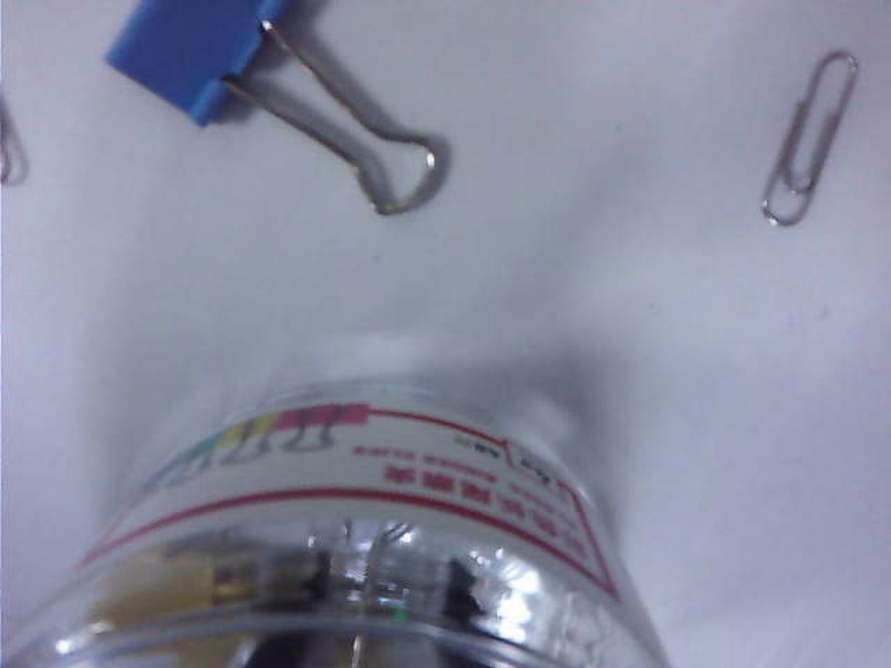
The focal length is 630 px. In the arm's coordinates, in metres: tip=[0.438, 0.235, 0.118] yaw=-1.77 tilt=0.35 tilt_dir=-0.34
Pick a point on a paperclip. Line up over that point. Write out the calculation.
Paperclip: at (799, 184)
Going straight down, the gripper lands at: (394, 578)
Gap right in the picture: about 0.067 m
Gap up in the picture: about 0.059 m
Picture right, in the arm's axes = (cos(yaw), sin(yaw)) = (cos(-1.77), sin(-1.77)) = (-0.198, -0.980)
Picture up, in the arm's axes = (-sin(yaw), cos(yaw)) = (0.980, -0.198)
Move = gap right * picture right + gap up * picture up = 0.067 * (-0.198, -0.980) + 0.059 * (0.980, -0.198) = (0.045, -0.077) m
New position = tip + move = (0.438, 0.235) + (0.045, -0.077) = (0.483, 0.158) m
Distance to move = sqrt(0.045^2 + (-0.077)^2) = 0.089 m
Lined up already (within 0.02 m)? 0.089 >= 0.02, so no
